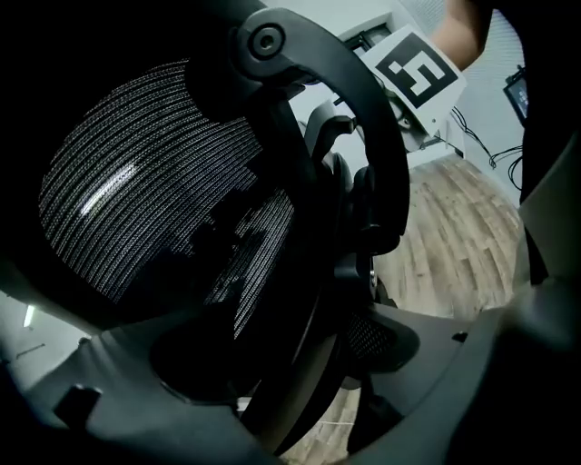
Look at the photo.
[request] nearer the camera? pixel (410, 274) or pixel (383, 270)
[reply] Pixel (410, 274)
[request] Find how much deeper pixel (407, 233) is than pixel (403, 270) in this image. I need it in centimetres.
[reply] 14.9 cm
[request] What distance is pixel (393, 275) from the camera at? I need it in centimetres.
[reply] 86.5 cm
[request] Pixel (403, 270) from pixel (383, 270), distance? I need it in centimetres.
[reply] 15.4 cm
